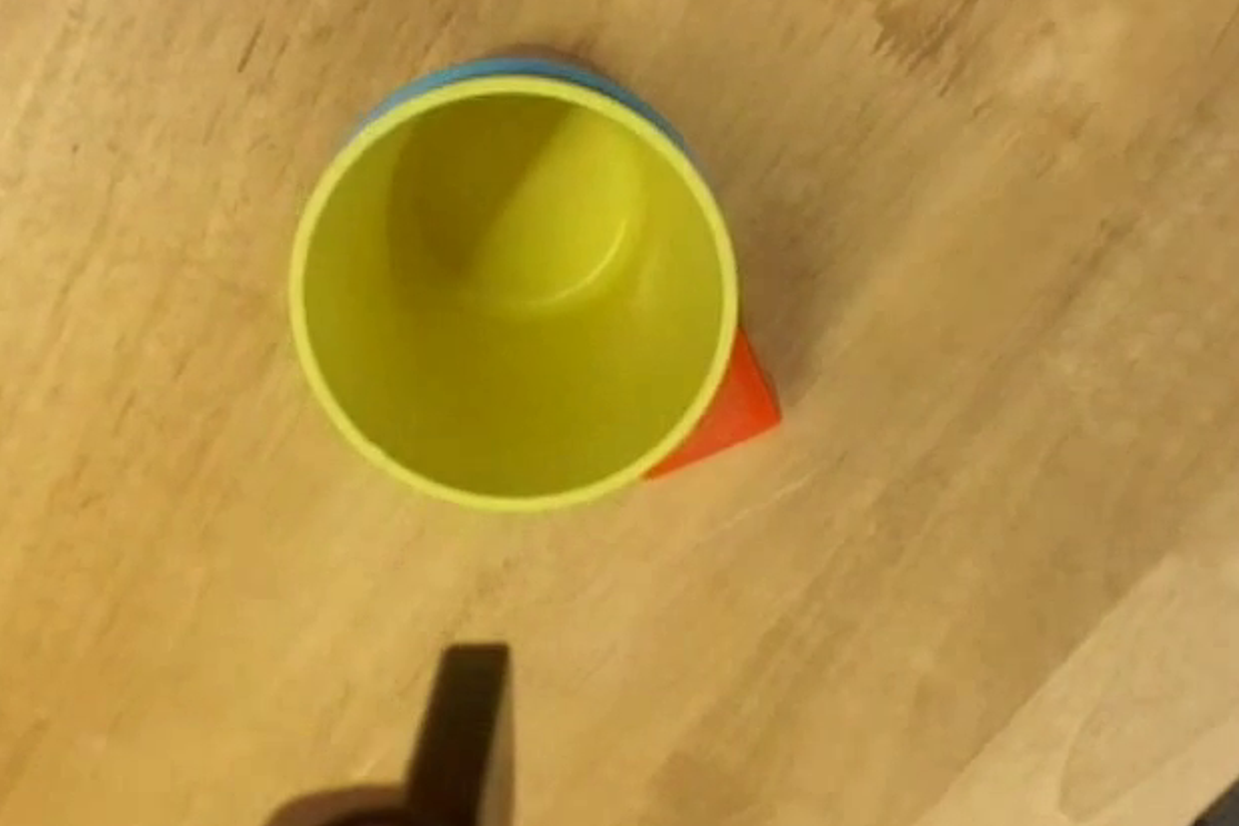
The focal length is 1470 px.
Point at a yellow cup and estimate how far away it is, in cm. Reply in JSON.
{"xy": [518, 301], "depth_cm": 36.0}
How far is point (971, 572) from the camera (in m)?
0.40
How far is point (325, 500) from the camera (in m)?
0.39
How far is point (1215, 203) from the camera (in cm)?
35.9
